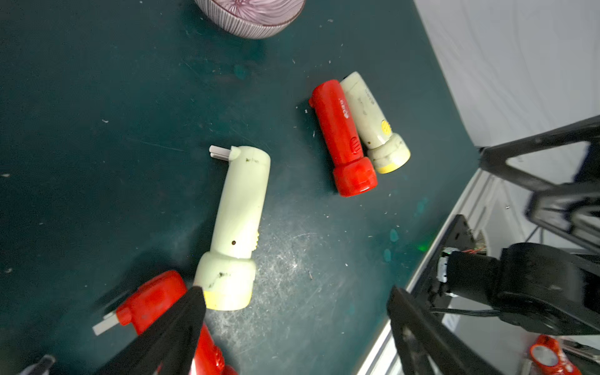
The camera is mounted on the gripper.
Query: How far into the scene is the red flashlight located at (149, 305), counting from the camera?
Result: 139mm
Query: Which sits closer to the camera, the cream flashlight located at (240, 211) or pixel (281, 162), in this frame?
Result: the cream flashlight located at (240, 211)
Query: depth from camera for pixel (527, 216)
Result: 162mm
